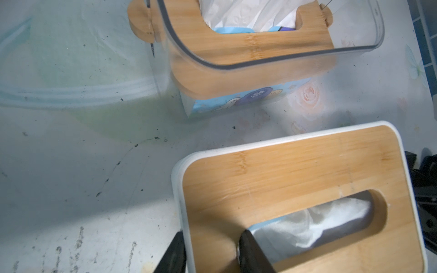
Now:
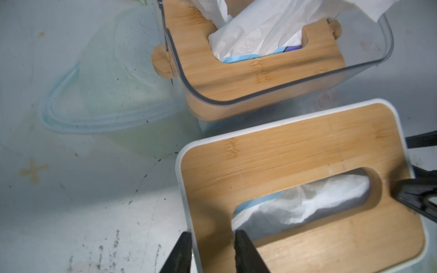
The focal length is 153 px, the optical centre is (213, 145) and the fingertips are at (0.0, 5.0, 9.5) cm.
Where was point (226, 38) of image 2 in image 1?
[220, 1]
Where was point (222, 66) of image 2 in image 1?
[215, 35]
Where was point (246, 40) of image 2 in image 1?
[242, 6]
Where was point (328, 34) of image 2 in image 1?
[321, 20]
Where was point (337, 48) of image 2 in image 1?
[329, 36]
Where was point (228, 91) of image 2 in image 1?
[223, 59]
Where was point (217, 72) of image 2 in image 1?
[209, 41]
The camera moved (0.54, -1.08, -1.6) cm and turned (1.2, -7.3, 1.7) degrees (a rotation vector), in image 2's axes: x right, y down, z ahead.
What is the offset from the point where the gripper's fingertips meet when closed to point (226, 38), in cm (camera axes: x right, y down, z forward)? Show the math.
Match in image 1: (220, 1)
Lens distortion: small
Corrected for the turn = (220, 1) rotated by (-1.2, 7.3, -1.7) degrees = (235, 5)
Parallax in y = 5 − 38 = -33 px
Pixels from centre = 5 − 145 = -140 px
Depth = (focal length × move down − pixels from centre × move ahead) ÷ parallax = (153 × (-1.08) − (-140) × (-1.6)) ÷ (-33) = (-165.24 − 224) ÷ (-33) = -389.24 ÷ (-33) = 11.8 cm
Right of the camera ≈ 1.0 cm
Down from the camera ≈ -7.8 cm
From the fingertips = (right, down, depth) − fingertips = (1.0, -7.8, 11.8) − (0.0, 5.0, 9.5) = (1.0, -12.8, 2.3) cm
Between the fingers? no
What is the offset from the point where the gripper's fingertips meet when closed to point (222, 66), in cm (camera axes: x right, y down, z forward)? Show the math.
Match in image 1: (215, 35)
Lens distortion: small
Corrected for the turn = (215, 35) rotated by (-1.2, 7.3, -1.7) degrees = (231, 39)
Parallax in y = 39 − 66 = -27 px
Pixels from centre = 39 − 145 = -106 px
Depth = (focal length × move down − pixels from centre × move ahead) ÷ parallax = (153 × (-1.08) − (-106) × (-1.6)) ÷ (-27) = (-165.24 − 169.6) ÷ (-27) = -334.84 ÷ (-27) = 12.4 cm
Right of the camera ≈ 0.7 cm
Down from the camera ≈ -6.1 cm
From the fingertips = (right, down, depth) − fingertips = (0.7, -6.1, 12.4) − (0.0, 5.0, 9.5) = (0.7, -11.1, 2.9) cm
Between the fingers? no
